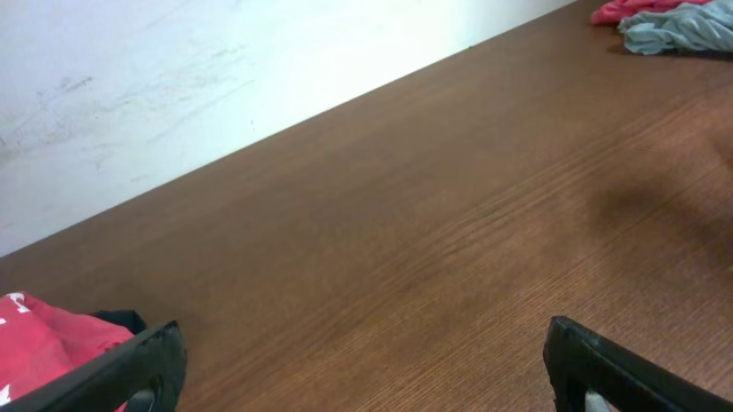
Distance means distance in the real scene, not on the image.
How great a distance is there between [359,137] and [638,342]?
40.6 centimetres

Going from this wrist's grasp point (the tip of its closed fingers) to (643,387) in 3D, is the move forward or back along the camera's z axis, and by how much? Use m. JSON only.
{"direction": "back", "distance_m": 0.033}

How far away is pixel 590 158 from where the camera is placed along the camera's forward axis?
38.8cm

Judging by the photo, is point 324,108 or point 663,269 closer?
point 663,269

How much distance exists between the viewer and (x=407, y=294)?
0.306 metres

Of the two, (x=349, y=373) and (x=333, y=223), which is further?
(x=333, y=223)

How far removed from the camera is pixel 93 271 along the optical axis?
1.427 ft

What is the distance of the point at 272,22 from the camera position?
21.67 inches

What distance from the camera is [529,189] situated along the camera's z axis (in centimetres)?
37.1

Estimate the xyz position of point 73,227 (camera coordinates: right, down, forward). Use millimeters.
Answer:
(-429, 30, 535)

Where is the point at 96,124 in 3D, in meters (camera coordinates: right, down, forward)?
(-0.370, -0.112, 0.501)

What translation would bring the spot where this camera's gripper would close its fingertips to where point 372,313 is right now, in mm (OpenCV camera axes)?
(4, 52, 203)

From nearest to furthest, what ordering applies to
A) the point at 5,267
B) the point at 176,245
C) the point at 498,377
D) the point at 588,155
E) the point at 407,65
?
the point at 498,377 < the point at 588,155 < the point at 176,245 < the point at 5,267 < the point at 407,65

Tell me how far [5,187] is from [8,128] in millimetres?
81

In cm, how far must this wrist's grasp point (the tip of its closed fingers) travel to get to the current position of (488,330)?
19.8

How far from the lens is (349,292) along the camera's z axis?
32.1 cm

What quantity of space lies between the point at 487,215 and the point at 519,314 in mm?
112

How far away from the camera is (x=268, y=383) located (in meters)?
0.270

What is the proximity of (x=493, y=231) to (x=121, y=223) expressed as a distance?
0.483m

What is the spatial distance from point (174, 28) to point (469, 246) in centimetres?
47.5

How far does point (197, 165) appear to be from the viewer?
0.591 metres

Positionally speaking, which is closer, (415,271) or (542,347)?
(542,347)

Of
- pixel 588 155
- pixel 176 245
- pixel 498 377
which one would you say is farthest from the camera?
pixel 176 245

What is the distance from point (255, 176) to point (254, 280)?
206mm

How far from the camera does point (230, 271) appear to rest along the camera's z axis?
1.240 feet

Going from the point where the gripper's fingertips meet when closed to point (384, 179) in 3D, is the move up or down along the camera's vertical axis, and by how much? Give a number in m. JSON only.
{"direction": "up", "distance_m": 0.066}

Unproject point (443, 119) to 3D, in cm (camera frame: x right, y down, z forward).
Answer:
(10.7, -12.4, 52.9)
